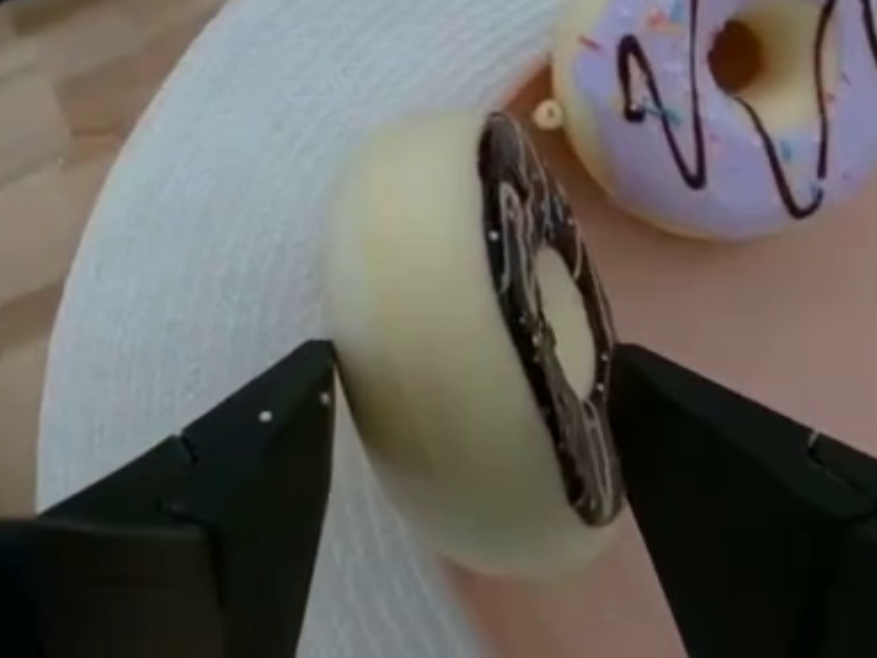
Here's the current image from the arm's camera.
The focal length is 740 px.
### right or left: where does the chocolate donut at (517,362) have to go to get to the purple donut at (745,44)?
right

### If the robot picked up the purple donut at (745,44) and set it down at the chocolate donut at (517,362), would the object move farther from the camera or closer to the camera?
closer

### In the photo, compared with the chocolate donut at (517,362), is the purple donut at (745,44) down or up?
up

